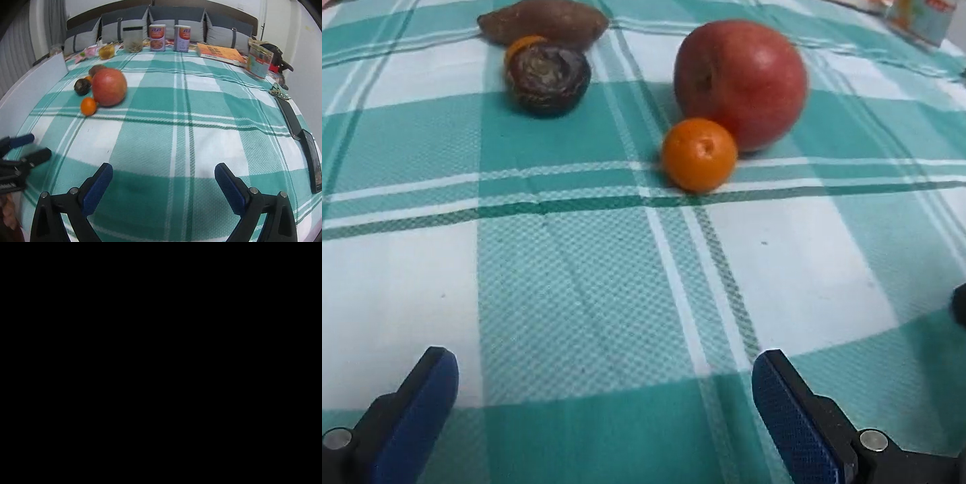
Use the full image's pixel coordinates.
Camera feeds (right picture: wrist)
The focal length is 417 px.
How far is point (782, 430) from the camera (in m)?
0.09
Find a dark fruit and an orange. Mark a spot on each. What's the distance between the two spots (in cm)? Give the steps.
Dark fruit: at (547, 78), depth ≈ 20.0 cm
Orange: at (699, 153), depth ≈ 17.0 cm
Difference in the image plane ≈ 8.2 cm
Depth difference = 20.0 − 17.0 = 3.0 cm
Total distance = √(difference in the image plane² + depth difference²) = √(8.2² + 3.0²) = 8.7 cm
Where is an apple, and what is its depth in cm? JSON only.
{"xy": [740, 82], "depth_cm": 16.7}
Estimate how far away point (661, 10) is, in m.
0.33
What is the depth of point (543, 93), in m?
0.20
